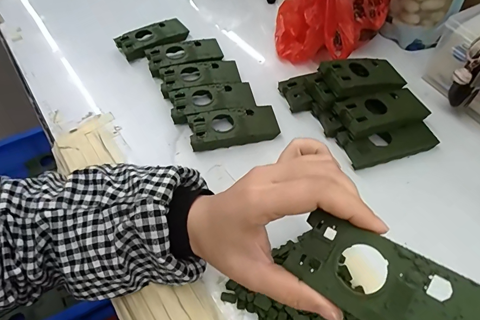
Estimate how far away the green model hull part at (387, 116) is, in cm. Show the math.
Endpoints: (341, 123), (419, 100)
Real size ≈ 9.2 cm
Size in the image = sqrt((419 - 341)^2 + (123 - 100)^2) = 81 px
Focal length ≈ 320 px
Distance from the camera = focal length * real size / size in the image = 320 * 9.2 / 81 = 36.3 cm
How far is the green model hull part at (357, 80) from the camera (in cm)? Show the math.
Endpoints: (324, 82), (397, 71)
Real size ≈ 8.7 cm
Size in the image = sqrt((397 - 324)^2 + (82 - 71)^2) = 74 px
Distance from the camera = focal length * real size / size in the image = 320 * 8.7 / 74 = 37.6 cm
